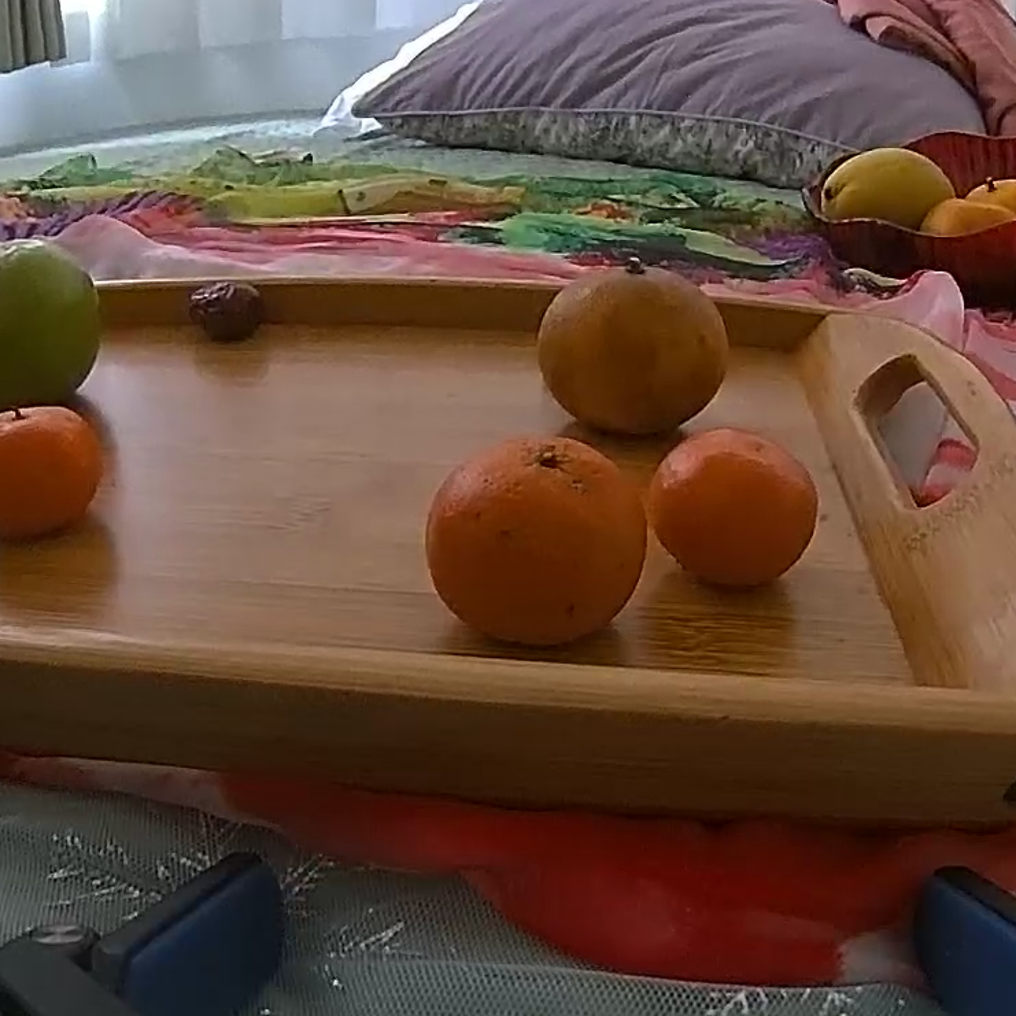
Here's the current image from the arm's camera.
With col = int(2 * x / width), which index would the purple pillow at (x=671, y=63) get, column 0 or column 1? Column 1
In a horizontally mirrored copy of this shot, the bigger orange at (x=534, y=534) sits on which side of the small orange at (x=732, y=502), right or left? Right
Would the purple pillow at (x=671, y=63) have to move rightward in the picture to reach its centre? No
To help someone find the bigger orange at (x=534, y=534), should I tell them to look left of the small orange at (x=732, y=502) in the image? Yes
